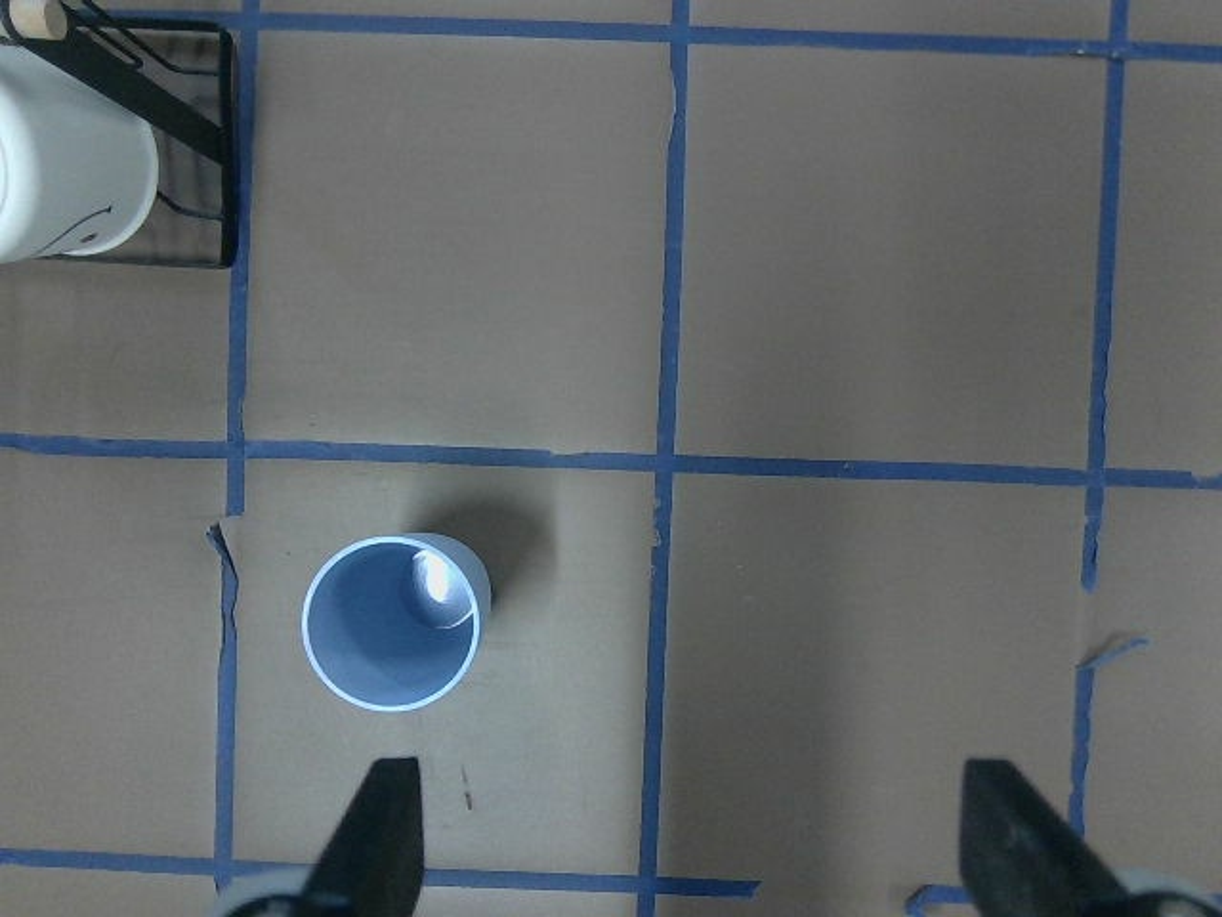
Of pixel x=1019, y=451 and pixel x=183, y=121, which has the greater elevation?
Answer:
pixel x=183, y=121
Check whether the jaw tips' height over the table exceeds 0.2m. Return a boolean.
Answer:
True
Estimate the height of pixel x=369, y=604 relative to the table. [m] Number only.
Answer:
0.035
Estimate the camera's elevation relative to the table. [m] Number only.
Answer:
0.495
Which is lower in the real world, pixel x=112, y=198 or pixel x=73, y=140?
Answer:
pixel x=112, y=198
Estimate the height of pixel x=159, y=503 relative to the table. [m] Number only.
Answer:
0.000
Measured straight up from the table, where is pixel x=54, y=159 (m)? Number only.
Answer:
0.144
